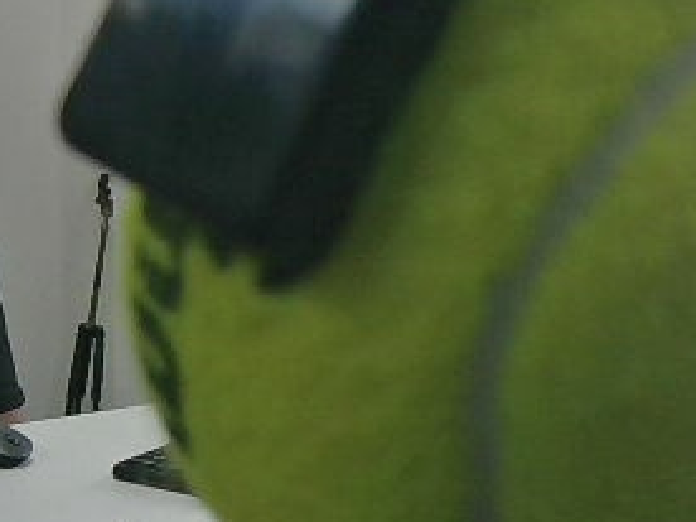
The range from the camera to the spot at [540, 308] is 13.5cm.
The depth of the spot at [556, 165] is 13.3cm.
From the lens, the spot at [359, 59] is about 13.1cm away.
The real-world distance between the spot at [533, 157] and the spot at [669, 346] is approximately 2.8cm.
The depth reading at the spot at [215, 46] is 13.7cm.
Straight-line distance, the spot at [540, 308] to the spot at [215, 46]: 4.8cm.
